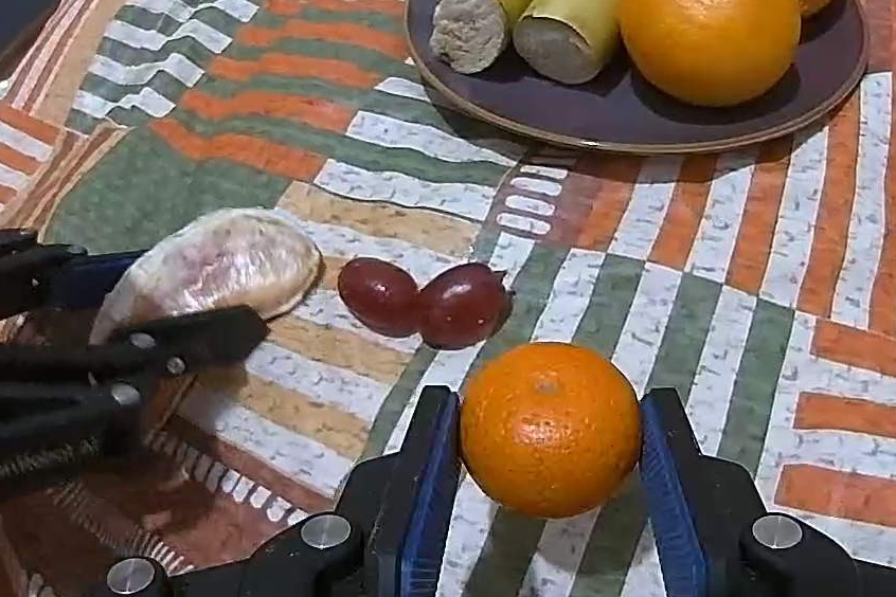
If air were blown at the dark plate @ column 837, row 69 from the outside inward toward the photo's middle, which way would the dark plate @ column 837, row 69 be pushed, left or right? Format: JSON Answer: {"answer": "left"}
Sharing only one half of the picture, right or left, which half would mostly show the dark plate @ column 837, row 69? Format: JSON Answer: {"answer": "right"}
